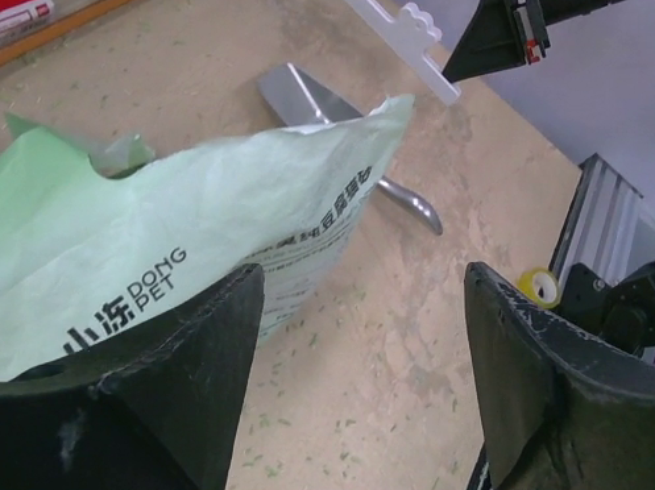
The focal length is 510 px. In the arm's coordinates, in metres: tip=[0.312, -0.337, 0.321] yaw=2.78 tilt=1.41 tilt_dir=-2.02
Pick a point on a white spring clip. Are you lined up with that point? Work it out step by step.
White spring clip: at (401, 37)
Going straight down, the gripper lands at: (193, 416)
Offset right in the image ≈ 0.104 m
Offset up in the image ≈ 0.313 m
Image right, in the arm's axes = (cos(yaw), sin(yaw)) = (cos(2.78), sin(2.78)) = (-0.935, 0.354)
Image up, in the arm's axes = (-sin(yaw), cos(yaw)) = (-0.354, -0.935)
Move = offset right × image right + offset up × image up = 0.104 × (-0.935, 0.354) + 0.313 × (-0.354, -0.935) = (-0.208, -0.256) m
Goal = tip + move = (0.312, -0.337) + (-0.208, -0.256) = (0.104, -0.593) m
Length of the move = √((-0.208)² + (-0.256)²) = 0.330 m
Lined up (within 0.02 m)? 0.330 ≥ 0.02, so no
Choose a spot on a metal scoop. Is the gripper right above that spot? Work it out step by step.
Metal scoop: at (309, 100)
Going straight down, the gripper lands at: (193, 416)
Offset right in the image ≈ 0.054 m
Offset up in the image ≈ 0.302 m
Image right, in the arm's axes = (cos(yaw), sin(yaw)) = (cos(2.78), sin(2.78)) = (-0.935, 0.354)
Image up, in the arm's axes = (-sin(yaw), cos(yaw)) = (-0.354, -0.935)
Move = offset right × image right + offset up × image up = 0.054 × (-0.935, 0.354) + 0.302 × (-0.354, -0.935) = (-0.157, -0.263) m
Goal = tip + move = (0.312, -0.337) + (-0.157, -0.263) = (0.155, -0.600) m
Length of the move = √((-0.157)² + (-0.263)²) = 0.306 m
Lined up (within 0.02 m)? 0.306 ≥ 0.02, so no
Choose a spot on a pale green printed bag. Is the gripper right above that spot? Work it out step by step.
Pale green printed bag: at (162, 224)
Going straight down, the gripper lands at: (193, 416)
Offset right in the image ≈ -0.054 m
Offset up in the image ≈ 0.053 m
Image right, in the arm's axes = (cos(yaw), sin(yaw)) = (cos(2.78), sin(2.78)) = (-0.935, 0.354)
Image up, in the arm's axes = (-sin(yaw), cos(yaw)) = (-0.354, -0.935)
Move = offset right × image right + offset up × image up = -0.054 × (-0.935, 0.354) + 0.053 × (-0.354, -0.935) = (0.032, -0.069) m
Goal = tip + move = (0.312, -0.337) + (0.032, -0.069) = (0.344, -0.406) m
Length of the move = √(0.032² + (-0.069)²) = 0.076 m
Lined up (within 0.02 m)? 0.076 ≥ 0.02, so no
